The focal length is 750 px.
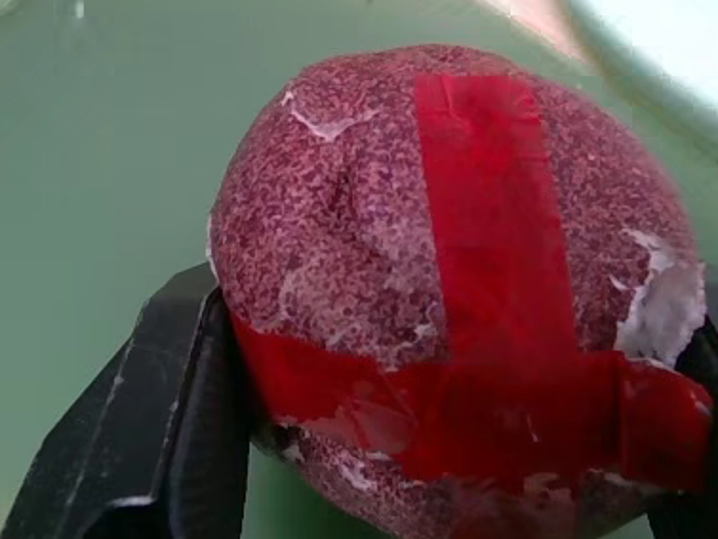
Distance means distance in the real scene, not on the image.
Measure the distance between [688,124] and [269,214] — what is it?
107 mm

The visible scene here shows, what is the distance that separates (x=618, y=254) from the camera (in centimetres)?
6.8

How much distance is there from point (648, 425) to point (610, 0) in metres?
0.14

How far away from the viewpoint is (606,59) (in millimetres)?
164

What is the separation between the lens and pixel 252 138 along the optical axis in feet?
0.28

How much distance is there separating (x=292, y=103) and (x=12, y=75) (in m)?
0.12

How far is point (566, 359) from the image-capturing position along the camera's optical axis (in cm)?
6.5

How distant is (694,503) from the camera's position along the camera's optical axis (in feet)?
0.24

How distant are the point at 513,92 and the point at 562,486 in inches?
1.50

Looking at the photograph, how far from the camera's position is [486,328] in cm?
6.4

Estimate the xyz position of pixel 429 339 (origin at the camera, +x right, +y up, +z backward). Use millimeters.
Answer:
(6, -6, -65)

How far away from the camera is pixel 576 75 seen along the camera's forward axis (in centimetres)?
16.4

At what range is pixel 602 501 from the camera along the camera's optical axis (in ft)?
0.23

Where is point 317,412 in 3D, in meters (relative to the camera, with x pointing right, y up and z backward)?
(-0.004, -0.013, -0.071)

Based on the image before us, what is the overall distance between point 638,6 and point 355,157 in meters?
0.14

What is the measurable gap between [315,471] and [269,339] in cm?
1.4

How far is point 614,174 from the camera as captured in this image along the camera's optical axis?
0.238 feet

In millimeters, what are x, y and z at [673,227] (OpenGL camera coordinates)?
(30, 4, -72)
